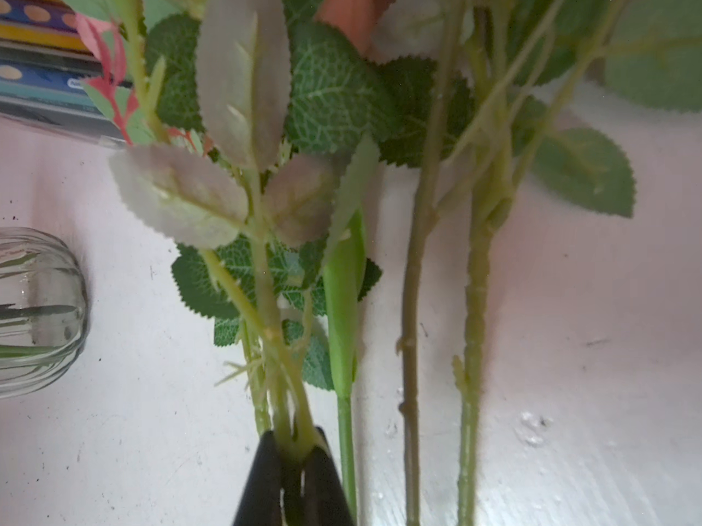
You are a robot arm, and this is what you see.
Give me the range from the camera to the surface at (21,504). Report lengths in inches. Roughly 11.2 in.
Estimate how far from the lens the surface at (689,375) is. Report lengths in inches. Roughly 4.3 in.
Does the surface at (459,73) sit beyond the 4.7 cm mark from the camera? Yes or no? Yes.
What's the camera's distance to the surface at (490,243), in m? Roughly 0.126 m.
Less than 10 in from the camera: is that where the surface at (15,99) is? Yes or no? Yes.
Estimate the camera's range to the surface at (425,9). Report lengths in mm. Roughly 103 mm.
